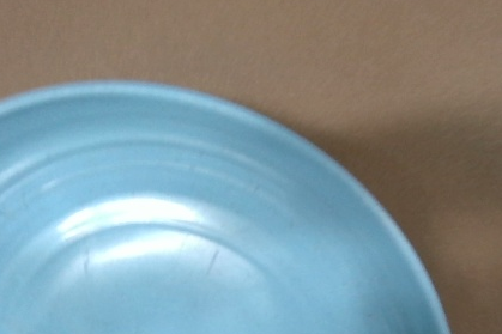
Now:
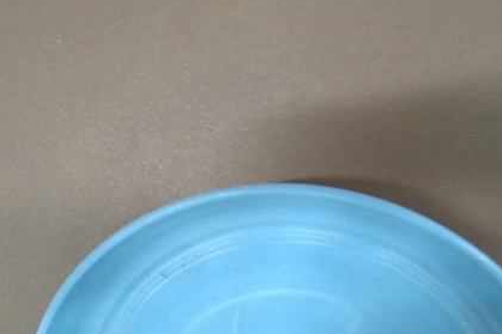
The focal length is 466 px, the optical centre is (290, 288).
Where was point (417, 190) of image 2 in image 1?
[268, 110]
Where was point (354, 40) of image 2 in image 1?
out of view
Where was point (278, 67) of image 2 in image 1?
out of view
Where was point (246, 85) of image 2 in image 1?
out of view
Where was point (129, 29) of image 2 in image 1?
out of view
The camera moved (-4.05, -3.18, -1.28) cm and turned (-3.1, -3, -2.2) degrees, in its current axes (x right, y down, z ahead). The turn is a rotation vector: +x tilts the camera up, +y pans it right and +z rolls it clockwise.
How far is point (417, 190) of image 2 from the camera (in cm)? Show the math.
In image 1: (268, 110)
Lens distortion: small
Corrected for the turn = (268, 110) rotated by (3.1, 3, 2.2) degrees = (300, 80)
Parallax in x = 300 - 417 = -117 px
Pixels from centre = 300 - 290 = 10 px
Depth = (focal length * move right - pixels from centre * move ahead) / parallax = (466 * (-4.05) - 10 * (-1.28)) / (-117) = (-1887.3 - (-12.8)) / (-117) = -1874.5 / (-117) = 16.0 cm
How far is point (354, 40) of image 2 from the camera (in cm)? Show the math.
In image 1: out of view, so can't triangulate
Depth: about 14.8 cm
